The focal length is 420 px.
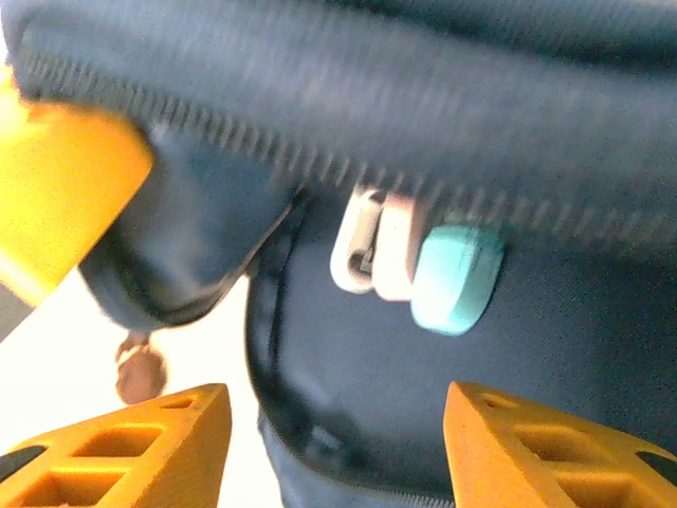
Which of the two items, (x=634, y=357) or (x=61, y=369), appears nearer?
(x=634, y=357)

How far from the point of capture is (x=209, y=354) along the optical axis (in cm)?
44.0

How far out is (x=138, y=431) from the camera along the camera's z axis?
0.237 ft

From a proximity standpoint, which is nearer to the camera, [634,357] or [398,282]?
[634,357]

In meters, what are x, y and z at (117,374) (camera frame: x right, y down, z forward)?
(-0.266, 0.150, 0.505)

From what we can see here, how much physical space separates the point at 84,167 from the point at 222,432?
0.061 m

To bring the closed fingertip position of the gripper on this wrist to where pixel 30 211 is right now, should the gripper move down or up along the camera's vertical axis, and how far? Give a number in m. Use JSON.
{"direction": "up", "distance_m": 0.041}

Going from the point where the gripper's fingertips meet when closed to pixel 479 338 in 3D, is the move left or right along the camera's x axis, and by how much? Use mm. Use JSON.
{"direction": "right", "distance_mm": 52}

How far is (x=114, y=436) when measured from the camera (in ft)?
0.236

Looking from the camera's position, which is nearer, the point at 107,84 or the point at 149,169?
the point at 107,84

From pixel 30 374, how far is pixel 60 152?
0.669 m

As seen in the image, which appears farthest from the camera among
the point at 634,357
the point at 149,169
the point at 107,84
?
the point at 634,357

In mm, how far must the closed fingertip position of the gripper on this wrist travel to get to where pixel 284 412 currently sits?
124

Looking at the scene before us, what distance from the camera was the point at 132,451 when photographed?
74 millimetres

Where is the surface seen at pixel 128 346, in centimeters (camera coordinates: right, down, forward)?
(-27.5, 12.6, 54.9)

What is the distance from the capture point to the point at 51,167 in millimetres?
76

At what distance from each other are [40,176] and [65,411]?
27.55 inches

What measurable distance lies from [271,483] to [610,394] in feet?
0.959

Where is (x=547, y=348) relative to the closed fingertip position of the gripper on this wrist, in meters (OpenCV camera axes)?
(0.069, -0.002, 0.043)

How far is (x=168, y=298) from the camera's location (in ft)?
0.456

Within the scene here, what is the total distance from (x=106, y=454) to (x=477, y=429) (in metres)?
0.065

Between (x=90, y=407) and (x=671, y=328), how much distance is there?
74.8cm

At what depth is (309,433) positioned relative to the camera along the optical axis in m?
0.196

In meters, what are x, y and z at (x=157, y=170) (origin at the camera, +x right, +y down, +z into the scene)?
(-0.041, -0.018, 0.094)

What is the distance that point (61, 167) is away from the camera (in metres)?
0.078

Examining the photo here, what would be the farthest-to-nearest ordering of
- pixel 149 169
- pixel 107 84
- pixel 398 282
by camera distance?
pixel 398 282, pixel 149 169, pixel 107 84

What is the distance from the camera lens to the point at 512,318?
14.6 centimetres
